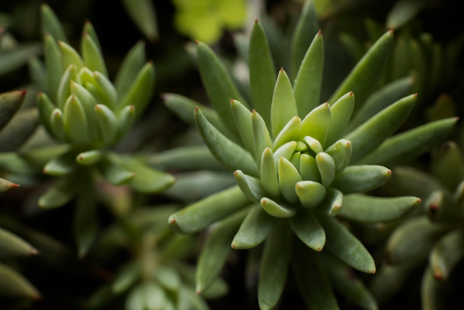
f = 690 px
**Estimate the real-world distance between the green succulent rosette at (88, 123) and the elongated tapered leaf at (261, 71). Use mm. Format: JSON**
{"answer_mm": 45}

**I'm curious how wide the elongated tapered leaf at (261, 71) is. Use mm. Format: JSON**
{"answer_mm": 6}

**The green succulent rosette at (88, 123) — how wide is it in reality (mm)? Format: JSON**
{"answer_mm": 37}

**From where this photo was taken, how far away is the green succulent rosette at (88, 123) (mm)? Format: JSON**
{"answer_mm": 172}

